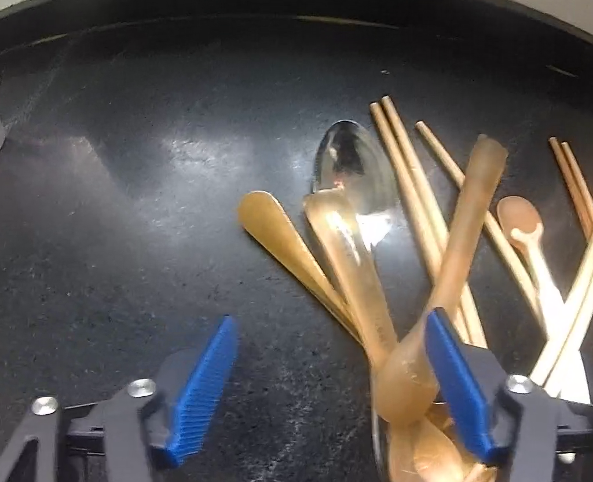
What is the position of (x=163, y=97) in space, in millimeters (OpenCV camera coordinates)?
(-79, -83, 186)

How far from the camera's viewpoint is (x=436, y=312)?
0.107 metres

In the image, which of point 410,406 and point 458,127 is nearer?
point 410,406

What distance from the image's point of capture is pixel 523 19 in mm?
188

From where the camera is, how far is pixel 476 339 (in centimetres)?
13.3

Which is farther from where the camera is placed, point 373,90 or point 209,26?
point 209,26

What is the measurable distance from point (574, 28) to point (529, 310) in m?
0.241

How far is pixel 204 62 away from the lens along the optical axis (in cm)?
19.7

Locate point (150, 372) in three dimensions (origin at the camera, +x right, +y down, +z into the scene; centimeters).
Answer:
(-6.1, 5.5, 13.2)

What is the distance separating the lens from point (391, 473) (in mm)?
114

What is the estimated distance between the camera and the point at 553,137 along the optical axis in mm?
183

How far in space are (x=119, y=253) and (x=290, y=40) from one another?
0.542 feet

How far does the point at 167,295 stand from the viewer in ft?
0.474

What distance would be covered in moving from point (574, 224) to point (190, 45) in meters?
0.265

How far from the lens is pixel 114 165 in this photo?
0.169m

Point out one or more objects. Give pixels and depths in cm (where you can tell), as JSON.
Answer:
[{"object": "clear plastic spoon", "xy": [353, 175]}, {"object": "black countertop", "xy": [123, 208], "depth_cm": 15.9}, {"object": "small pale wooden spoon", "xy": [521, 220], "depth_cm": 15.4}, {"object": "translucent amber spoon", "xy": [445, 279], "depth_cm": 13.8}]

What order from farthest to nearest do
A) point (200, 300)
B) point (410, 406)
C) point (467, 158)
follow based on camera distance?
point (467, 158) → point (200, 300) → point (410, 406)

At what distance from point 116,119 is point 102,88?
0.116 ft
